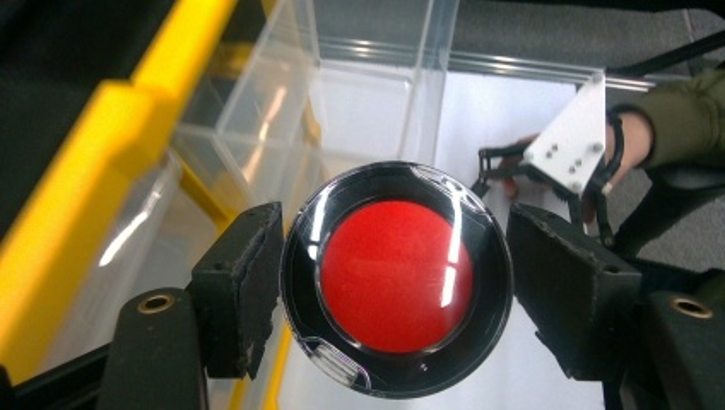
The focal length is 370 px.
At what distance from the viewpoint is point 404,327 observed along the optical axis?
0.265 ft

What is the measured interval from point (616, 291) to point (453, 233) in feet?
0.107

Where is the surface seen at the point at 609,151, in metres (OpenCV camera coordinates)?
(0.216, -0.047, 0.323)

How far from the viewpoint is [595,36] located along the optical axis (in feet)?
4.522

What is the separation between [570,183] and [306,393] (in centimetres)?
30.8

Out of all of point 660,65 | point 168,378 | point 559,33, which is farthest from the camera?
point 559,33

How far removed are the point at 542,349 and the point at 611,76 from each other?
130.4cm

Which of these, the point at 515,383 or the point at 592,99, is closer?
the point at 592,99

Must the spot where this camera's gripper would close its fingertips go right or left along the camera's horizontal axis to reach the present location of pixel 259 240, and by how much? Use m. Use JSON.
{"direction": "left", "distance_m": 0.032}

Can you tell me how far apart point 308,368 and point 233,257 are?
33.9 centimetres

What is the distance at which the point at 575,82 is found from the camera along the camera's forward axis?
128.4 cm

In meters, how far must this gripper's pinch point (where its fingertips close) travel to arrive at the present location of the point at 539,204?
0.380

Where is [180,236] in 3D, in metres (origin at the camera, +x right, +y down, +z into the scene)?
(-0.084, 0.014, 0.171)

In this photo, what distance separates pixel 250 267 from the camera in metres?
0.071

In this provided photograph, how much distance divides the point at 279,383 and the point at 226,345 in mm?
322

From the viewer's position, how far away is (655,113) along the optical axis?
1.181 feet

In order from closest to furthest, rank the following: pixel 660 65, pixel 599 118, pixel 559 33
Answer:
pixel 599 118 → pixel 660 65 → pixel 559 33

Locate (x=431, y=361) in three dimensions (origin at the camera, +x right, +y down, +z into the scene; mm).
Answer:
(15, 33, 79)

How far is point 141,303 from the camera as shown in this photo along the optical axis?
0.202ft

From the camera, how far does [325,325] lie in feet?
0.265

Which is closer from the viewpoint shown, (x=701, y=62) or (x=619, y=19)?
(x=701, y=62)

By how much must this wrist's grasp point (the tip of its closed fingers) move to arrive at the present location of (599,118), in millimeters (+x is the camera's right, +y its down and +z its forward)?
(173, -75, 172)

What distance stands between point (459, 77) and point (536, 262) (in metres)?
0.483

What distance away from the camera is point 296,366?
0.372 meters

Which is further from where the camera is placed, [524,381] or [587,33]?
[587,33]

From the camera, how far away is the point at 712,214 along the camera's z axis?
1.118m

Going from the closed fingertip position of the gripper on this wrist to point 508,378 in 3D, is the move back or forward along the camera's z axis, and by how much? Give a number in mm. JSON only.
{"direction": "forward", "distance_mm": 252}
